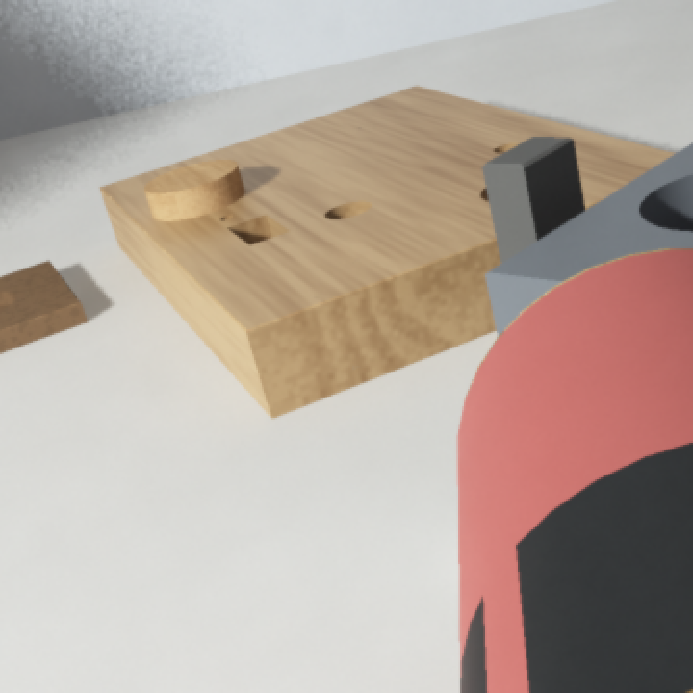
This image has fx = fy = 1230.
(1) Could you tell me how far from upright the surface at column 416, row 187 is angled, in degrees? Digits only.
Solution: 90
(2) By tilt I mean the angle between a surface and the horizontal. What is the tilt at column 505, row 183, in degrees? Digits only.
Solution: 90
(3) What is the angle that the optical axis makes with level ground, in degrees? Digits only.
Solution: 23
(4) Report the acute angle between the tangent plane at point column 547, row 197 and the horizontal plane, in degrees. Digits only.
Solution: 90
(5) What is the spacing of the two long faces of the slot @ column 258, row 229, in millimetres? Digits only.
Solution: 15
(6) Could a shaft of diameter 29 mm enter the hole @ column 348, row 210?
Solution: Nope
